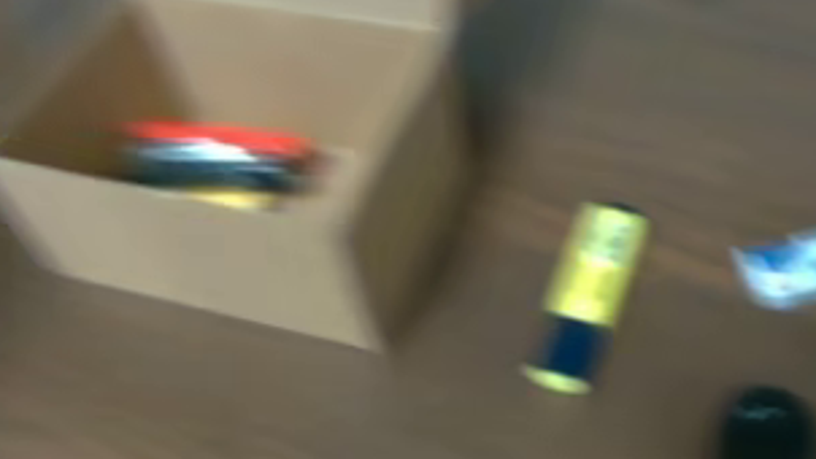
### the yellow highlighter near column 609, row 238 how wide
Report lengths in mm. Return JSON.
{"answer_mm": 35}

### camera to the yellow highlighter near column 609, row 238 distance pls
Report lengths in mm. Return JSON.
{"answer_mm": 461}

